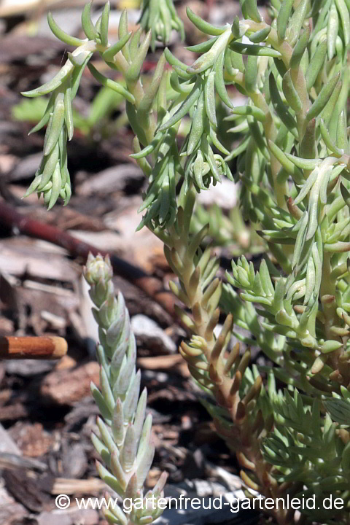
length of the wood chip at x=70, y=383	0.025 m.
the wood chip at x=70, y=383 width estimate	0.013 m.
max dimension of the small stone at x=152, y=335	0.023 m.
